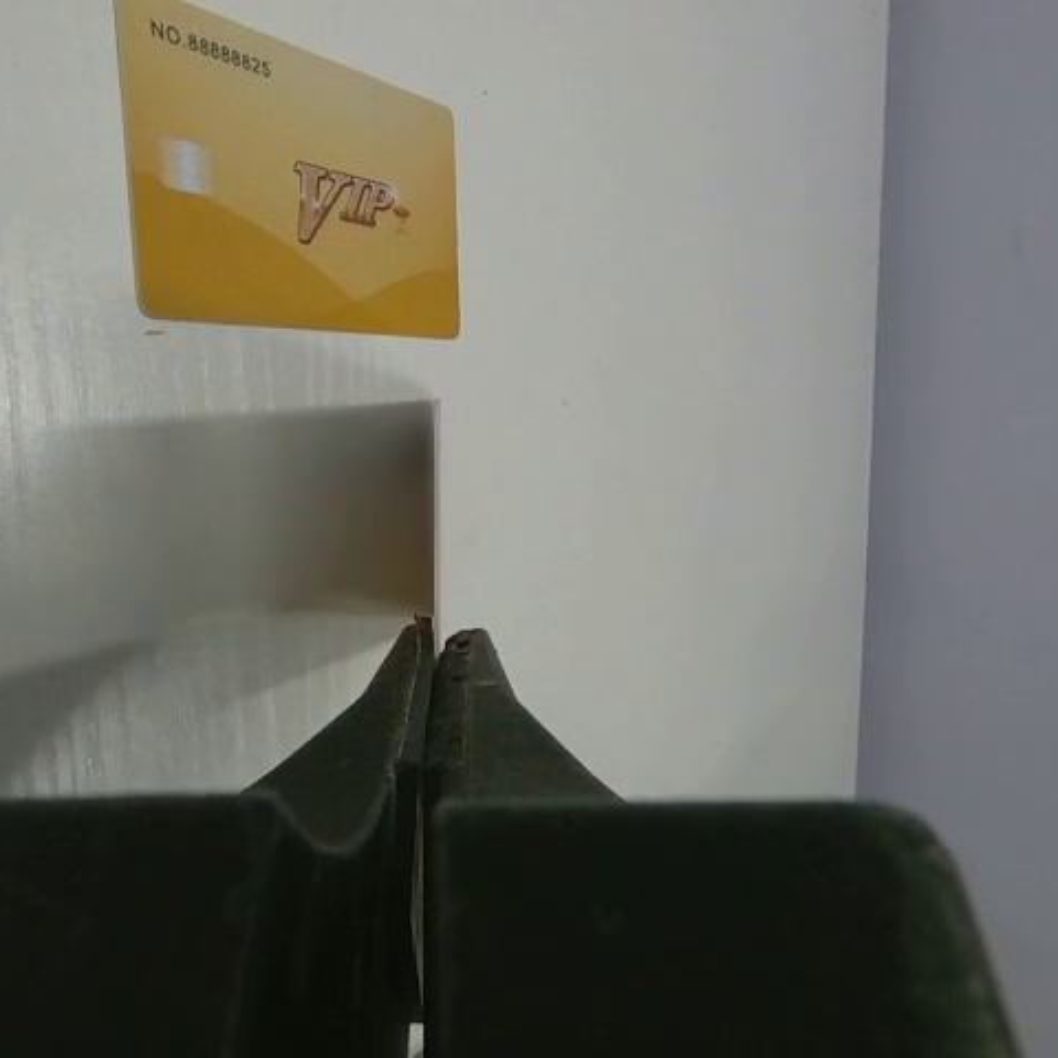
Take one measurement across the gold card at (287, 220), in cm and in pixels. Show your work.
Actual size ~ 5.4 cm
Edge pixels: (287, 45), (287, 325)
Size in pixels = 325 - 45 = 280 px
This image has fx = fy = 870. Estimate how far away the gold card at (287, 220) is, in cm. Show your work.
Distance = focal length * actual size / size in pixels = 870 * 5.4 / 280 = 16.8 cm
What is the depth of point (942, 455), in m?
0.54
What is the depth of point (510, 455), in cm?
23.1
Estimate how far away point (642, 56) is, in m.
0.28
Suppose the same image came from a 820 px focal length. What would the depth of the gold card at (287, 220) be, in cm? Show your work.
Distance = focal length * actual size / size in pixels = 820 * 5.4 / 280 = 15.8 cm
